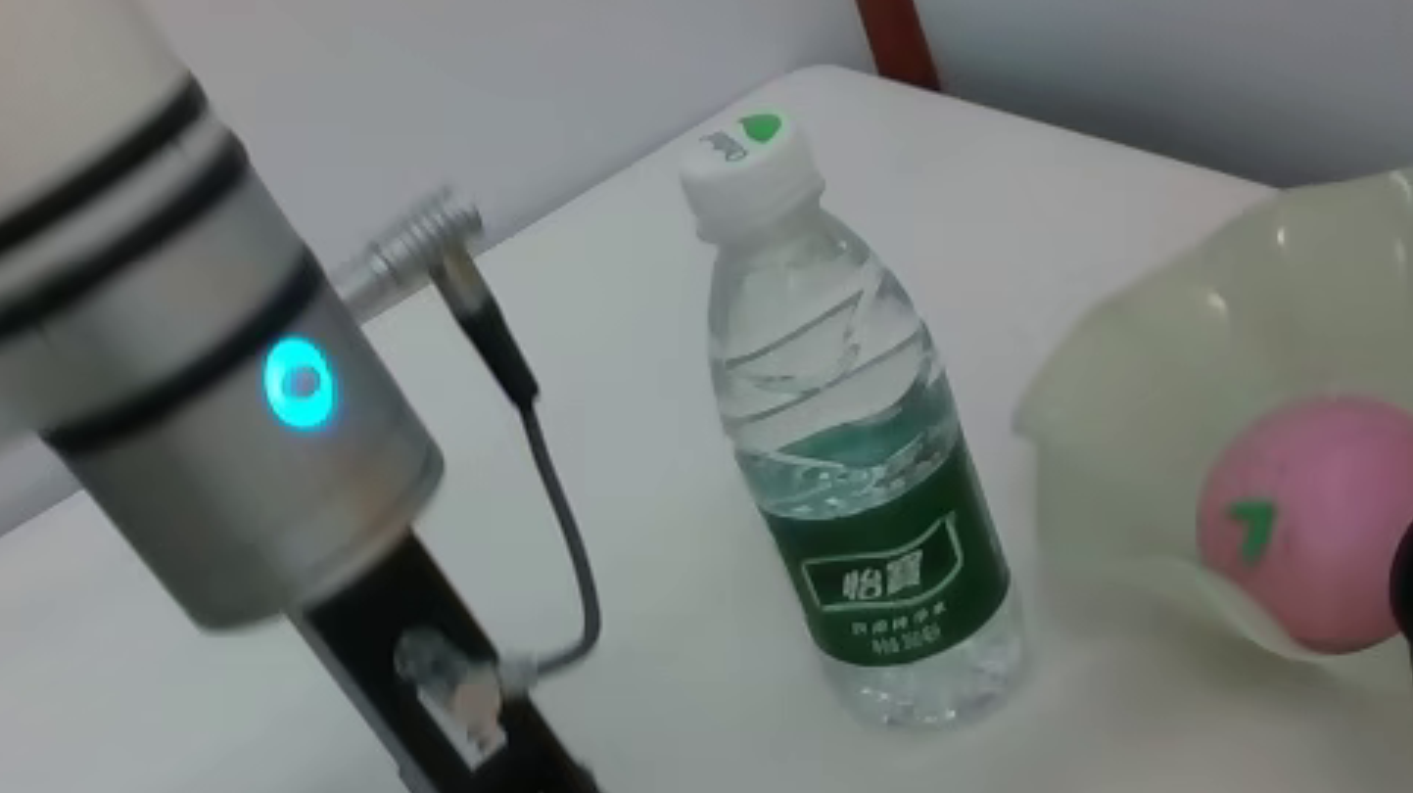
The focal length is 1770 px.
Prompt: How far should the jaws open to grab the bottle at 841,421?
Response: Approx. 5.8 centimetres.

